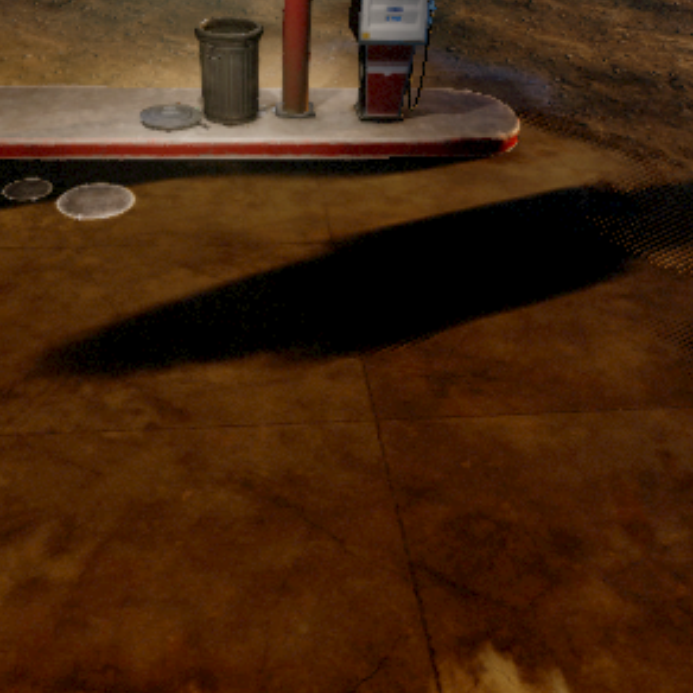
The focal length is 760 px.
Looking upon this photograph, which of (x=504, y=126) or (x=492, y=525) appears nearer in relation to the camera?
(x=492, y=525)

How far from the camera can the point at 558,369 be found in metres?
5.24

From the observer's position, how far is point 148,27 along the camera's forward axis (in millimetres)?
10448

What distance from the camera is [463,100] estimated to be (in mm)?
8615

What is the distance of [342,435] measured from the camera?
15.1ft

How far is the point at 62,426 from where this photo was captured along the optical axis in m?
4.47

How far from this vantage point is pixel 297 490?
4.23 metres

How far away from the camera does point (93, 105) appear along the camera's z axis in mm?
7865

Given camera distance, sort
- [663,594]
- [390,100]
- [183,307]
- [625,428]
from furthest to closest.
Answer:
[390,100], [183,307], [625,428], [663,594]

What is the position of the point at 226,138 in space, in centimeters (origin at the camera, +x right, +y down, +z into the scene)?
(-121, -206, 740)

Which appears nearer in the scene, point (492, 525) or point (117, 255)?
point (492, 525)

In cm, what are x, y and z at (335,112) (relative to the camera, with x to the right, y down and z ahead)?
(-14, -252, 810)

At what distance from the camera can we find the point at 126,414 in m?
4.58

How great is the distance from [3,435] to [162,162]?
3.79 m

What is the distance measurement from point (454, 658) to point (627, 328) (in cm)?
308

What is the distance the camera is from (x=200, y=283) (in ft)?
18.8

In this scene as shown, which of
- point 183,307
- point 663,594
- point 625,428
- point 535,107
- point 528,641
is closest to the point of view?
point 528,641

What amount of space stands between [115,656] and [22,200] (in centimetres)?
455

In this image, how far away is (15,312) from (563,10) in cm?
1006

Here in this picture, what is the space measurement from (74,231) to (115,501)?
299 centimetres

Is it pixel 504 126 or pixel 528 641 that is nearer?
pixel 528 641

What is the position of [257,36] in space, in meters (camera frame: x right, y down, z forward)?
(-0.88, -3.01, 7.23)

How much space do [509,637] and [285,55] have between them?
6.03 m
